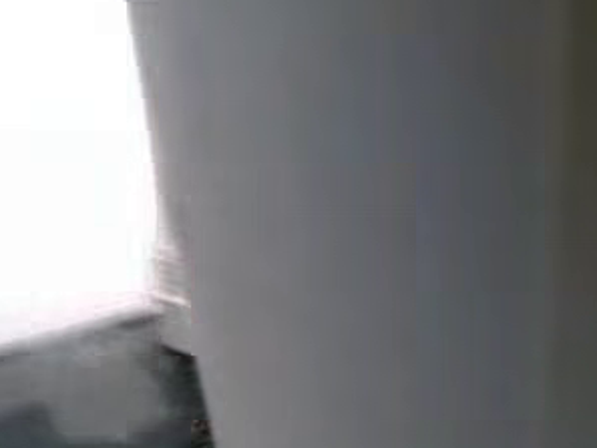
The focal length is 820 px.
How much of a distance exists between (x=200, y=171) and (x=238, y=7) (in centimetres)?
1.1

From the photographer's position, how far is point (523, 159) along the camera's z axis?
1.55 inches

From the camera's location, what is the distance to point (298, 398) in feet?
0.170

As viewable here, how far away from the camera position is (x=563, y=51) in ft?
0.121

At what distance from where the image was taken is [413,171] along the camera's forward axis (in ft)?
0.137

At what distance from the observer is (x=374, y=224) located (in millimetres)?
44

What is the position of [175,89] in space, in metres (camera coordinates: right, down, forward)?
(-0.007, -0.008, 0.050)

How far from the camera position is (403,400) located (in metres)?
0.047

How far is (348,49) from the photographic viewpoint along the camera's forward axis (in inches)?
1.61

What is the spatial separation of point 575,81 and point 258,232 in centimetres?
2.1

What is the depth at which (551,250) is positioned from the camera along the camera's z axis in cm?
4.1

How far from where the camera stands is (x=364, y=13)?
0.040m

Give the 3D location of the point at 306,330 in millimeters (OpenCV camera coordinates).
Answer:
(1, 6, 49)

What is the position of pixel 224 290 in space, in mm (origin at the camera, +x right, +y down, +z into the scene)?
(-5, 4, 53)

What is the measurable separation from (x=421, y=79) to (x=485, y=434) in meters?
0.021
